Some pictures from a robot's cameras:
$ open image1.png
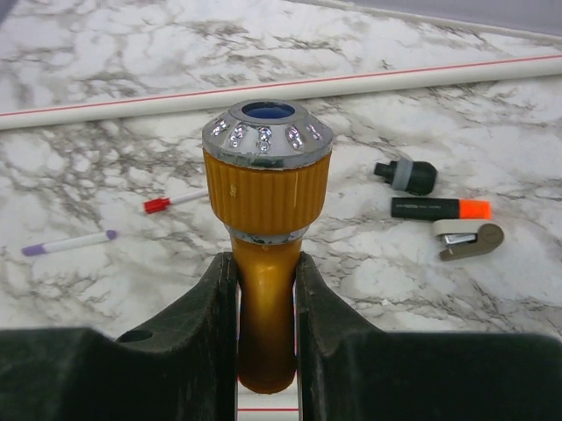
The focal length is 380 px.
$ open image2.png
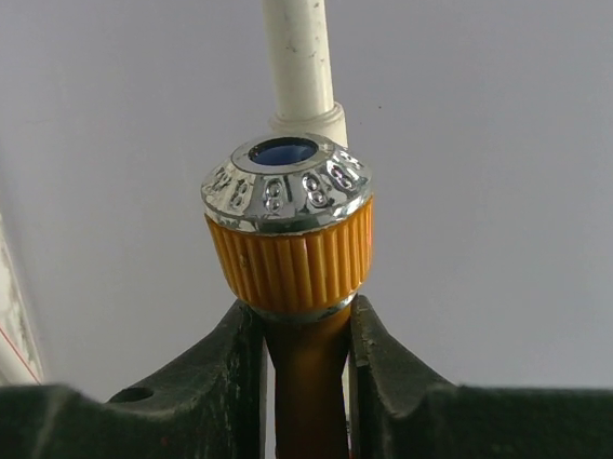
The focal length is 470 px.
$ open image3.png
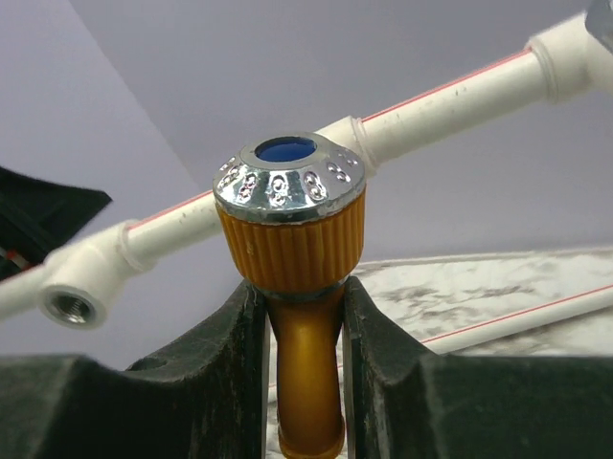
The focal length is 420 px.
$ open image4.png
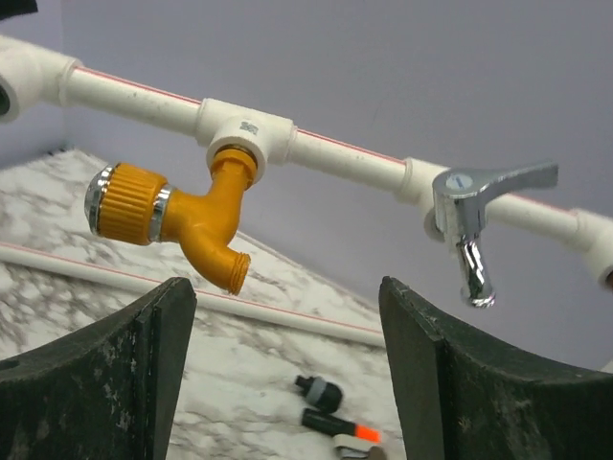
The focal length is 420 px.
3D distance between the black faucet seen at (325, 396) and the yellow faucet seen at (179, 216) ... 42.8 centimetres
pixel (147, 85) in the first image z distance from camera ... 55.6 centimetres
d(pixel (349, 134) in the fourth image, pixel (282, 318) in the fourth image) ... 31.2 centimetres
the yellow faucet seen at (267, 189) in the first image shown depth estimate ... 10.3 centimetres
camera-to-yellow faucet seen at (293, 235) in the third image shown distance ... 9.4 centimetres
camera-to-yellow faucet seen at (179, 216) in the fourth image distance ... 19.7 centimetres
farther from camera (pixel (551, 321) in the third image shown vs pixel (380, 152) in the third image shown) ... pixel (551, 321) in the third image shown
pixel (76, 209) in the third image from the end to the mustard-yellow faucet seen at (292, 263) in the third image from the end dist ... 59.0 centimetres
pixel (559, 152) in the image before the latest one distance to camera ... 52.5 centimetres
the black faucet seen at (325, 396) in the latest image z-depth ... 55.0 centimetres
